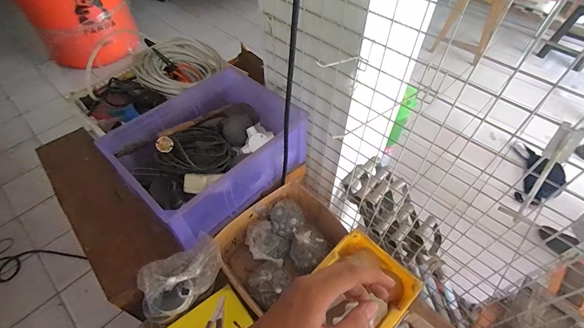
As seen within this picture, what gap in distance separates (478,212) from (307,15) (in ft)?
5.52

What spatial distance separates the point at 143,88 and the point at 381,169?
811 mm

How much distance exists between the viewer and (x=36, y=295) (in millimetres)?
1414

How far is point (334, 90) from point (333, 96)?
16 mm

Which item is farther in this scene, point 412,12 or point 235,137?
point 235,137

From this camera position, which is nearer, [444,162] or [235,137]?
[235,137]

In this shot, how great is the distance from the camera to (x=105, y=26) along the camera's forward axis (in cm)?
227.2

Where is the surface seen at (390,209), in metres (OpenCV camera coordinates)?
(0.332, 0.153, 1.057)

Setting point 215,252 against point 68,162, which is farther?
point 68,162

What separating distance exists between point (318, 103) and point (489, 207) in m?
1.60

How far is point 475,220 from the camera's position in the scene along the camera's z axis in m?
1.84

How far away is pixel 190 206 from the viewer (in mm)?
631

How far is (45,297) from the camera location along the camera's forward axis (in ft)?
4.62

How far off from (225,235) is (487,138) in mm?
1995

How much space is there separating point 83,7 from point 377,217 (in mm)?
2254

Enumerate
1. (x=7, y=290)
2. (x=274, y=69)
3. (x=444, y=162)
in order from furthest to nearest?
(x=444, y=162), (x=7, y=290), (x=274, y=69)

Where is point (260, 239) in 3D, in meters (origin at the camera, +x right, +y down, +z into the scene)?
(-0.081, 0.196, 0.806)

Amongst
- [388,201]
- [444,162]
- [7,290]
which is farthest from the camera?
[444,162]

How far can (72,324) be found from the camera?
135.8cm

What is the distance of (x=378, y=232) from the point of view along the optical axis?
101.2cm

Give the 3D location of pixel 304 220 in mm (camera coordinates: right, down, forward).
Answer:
(33, 155, 858)

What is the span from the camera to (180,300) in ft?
2.14

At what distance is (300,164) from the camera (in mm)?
904
